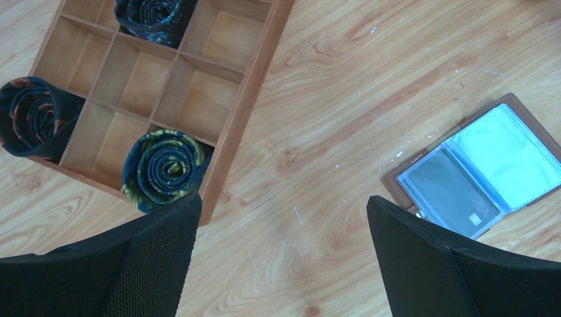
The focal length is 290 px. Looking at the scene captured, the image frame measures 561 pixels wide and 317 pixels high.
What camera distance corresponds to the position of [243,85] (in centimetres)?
30.1

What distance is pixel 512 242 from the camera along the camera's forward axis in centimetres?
29.2

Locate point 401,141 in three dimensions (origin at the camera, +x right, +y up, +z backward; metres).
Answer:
(0.130, 0.022, -0.319)

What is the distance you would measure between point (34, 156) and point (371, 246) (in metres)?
0.385

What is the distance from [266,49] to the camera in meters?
0.323

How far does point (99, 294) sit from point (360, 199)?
0.920 ft

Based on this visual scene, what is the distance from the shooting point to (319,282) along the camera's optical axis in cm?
31.2

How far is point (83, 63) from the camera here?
1.248 feet

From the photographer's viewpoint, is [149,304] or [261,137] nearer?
[149,304]

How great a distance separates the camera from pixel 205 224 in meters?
0.332

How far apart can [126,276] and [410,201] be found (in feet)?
0.944

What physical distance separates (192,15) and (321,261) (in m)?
0.310

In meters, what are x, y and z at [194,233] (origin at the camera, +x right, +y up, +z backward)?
(-0.045, -0.035, -0.140)

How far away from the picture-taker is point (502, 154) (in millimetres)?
286

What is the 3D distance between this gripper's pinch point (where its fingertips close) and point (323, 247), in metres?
0.189

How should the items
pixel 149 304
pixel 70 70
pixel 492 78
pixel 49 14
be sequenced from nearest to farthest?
pixel 149 304 < pixel 492 78 < pixel 70 70 < pixel 49 14

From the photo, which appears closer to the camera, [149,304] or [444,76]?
[149,304]

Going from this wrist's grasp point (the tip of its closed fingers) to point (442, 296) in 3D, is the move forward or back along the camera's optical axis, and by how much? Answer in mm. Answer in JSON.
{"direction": "back", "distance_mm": 71}

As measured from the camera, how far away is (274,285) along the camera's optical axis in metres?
0.318

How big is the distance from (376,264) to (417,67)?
0.746 ft

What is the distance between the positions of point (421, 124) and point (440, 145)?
1.23 inches

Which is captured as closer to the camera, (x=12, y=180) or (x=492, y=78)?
(x=492, y=78)

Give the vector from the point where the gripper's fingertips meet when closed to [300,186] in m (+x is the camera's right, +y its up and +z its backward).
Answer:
(0.018, -0.010, -0.178)

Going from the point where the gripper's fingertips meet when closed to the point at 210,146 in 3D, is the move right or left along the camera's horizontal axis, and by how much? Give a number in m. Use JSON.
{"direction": "left", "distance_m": 0.078}

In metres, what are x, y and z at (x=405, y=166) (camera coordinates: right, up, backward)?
(0.132, -0.006, -0.314)

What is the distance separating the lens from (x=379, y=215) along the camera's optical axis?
0.422ft

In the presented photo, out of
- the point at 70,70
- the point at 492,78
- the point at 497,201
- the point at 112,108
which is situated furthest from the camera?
the point at 70,70
